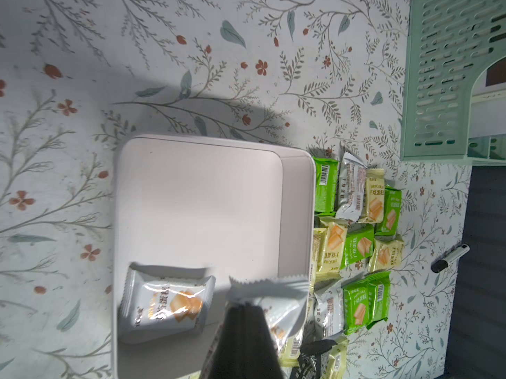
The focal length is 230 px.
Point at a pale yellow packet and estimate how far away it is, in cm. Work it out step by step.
Location: (374, 194)
Edge pixels: (370, 222), (376, 168)
Size in pixels = √((376 − 370)² + (222 − 168)²) = 54 px
Real size ≈ 8.0 cm
Depth = focal length × real size / size in pixels = 230 × 8.0 / 54 = 34.1 cm
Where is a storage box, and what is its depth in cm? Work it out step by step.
Location: (215, 200)
Edge pixels: (114, 261), (308, 267)
Size in pixels = √((308 − 114)² + (267 − 261)²) = 194 px
Real size ≈ 19.5 cm
Depth = focal length × real size / size in pixels = 230 × 19.5 / 194 = 23.1 cm
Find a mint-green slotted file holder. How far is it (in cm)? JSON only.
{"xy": [476, 20], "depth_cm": 32.0}
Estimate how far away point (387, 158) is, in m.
0.393
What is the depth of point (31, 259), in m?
0.183
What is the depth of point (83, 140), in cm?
19.4
